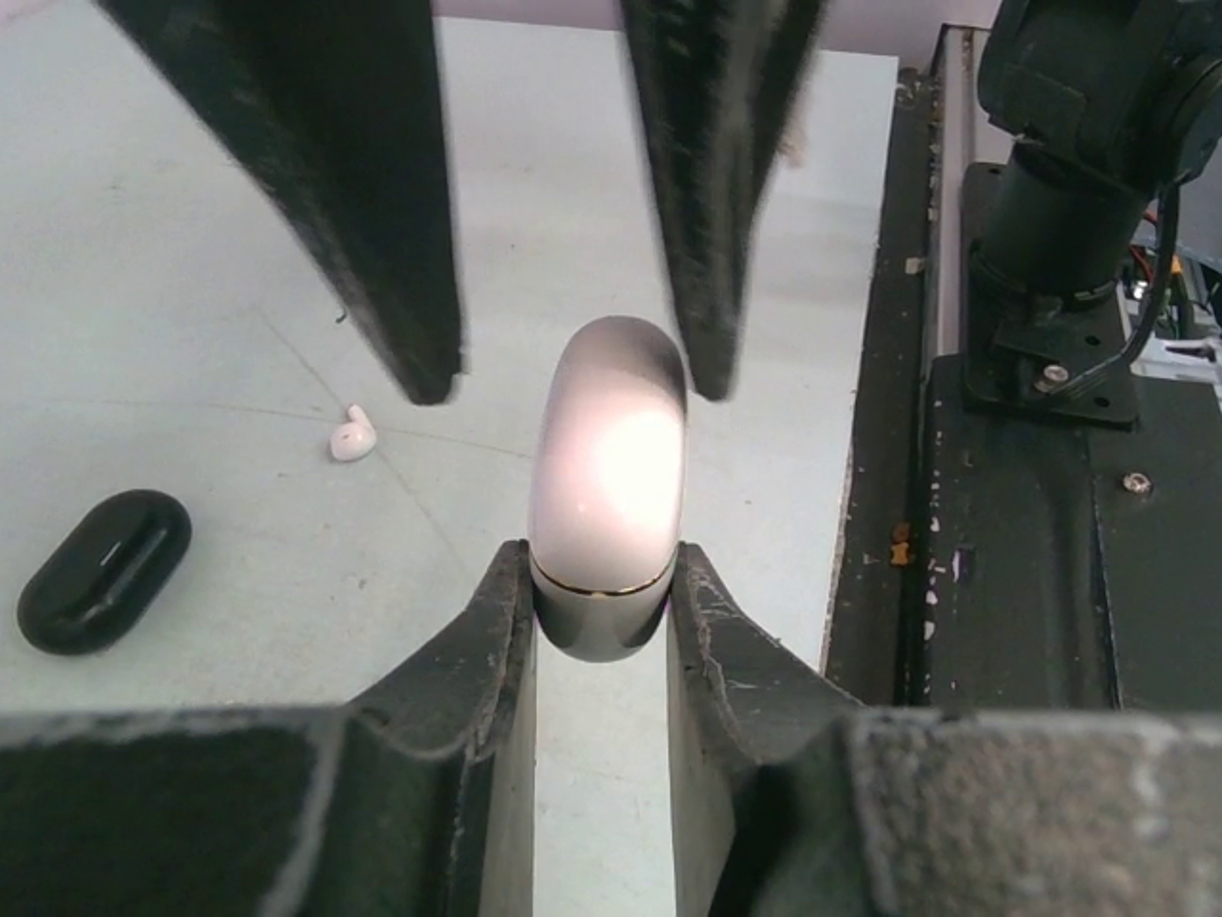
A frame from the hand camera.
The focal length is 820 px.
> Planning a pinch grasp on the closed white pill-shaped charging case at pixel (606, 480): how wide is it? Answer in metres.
0.021 metres
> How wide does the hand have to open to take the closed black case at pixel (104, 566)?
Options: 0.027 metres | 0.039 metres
0.039 metres
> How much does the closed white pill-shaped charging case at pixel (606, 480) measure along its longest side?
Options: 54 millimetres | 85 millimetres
54 millimetres
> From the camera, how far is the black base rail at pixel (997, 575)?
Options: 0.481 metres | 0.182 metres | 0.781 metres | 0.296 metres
0.296 metres
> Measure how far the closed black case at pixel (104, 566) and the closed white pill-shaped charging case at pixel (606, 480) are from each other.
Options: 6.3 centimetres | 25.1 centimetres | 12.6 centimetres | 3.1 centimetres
25.1 centimetres
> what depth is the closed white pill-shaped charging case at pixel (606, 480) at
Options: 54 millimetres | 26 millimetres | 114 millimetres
114 millimetres
